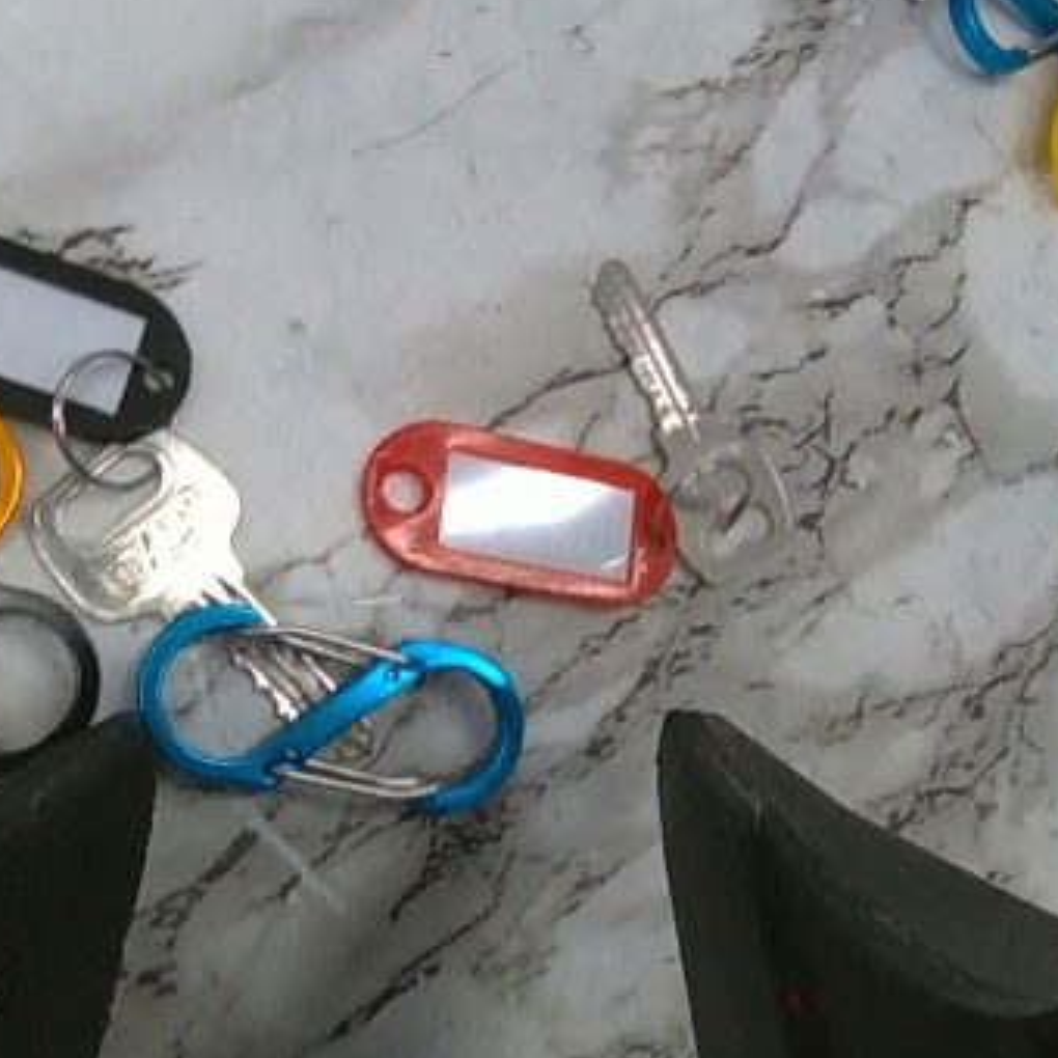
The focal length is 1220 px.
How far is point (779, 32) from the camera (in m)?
0.21
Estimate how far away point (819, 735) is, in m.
0.19
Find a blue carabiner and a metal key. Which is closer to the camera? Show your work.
Blue carabiner: at (287, 757), depth ≈ 15.6 cm
Metal key: at (695, 446), depth ≈ 19.1 cm
Compare the depths: 15.6 < 19.1
Closer to the camera: blue carabiner
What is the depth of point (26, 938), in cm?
10.4
